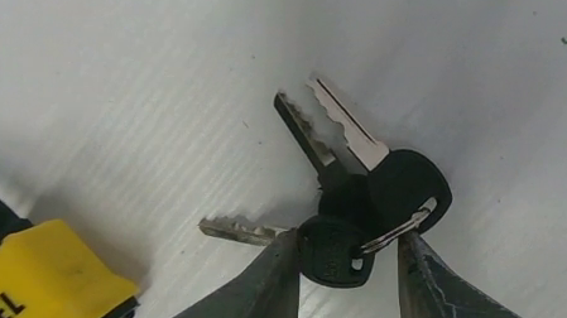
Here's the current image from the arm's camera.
Q1. For the shortest reach from an image edge to the key at pixel <409, 189>, should the arm enter from the left or right edge?
A1. right

Q2. To bring the key at pixel <409, 189> toward the padlock, should the gripper drag it leftward in the image?
A2. yes

